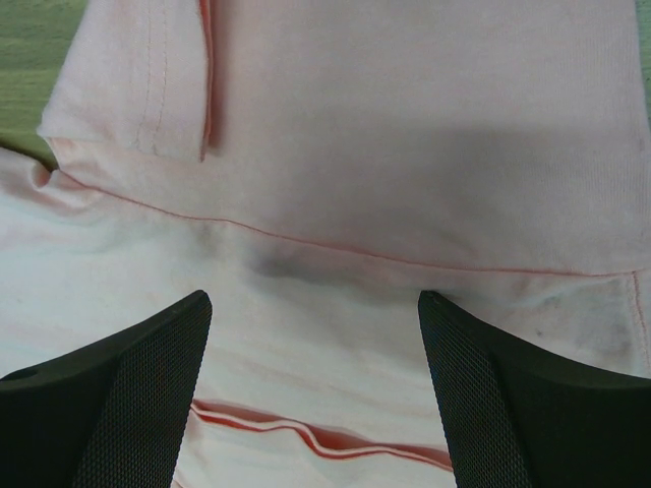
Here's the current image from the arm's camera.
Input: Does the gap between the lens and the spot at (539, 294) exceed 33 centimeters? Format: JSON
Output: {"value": false}
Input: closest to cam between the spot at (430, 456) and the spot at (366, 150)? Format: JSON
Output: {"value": "spot at (366, 150)"}
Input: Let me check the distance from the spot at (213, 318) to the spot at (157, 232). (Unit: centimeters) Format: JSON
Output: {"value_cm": 4.9}
